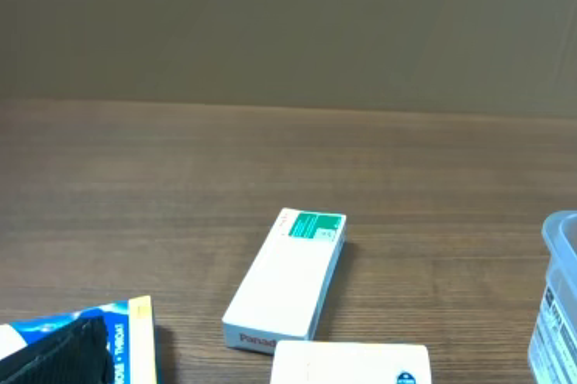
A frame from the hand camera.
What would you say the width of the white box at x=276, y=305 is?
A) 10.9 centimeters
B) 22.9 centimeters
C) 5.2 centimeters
C

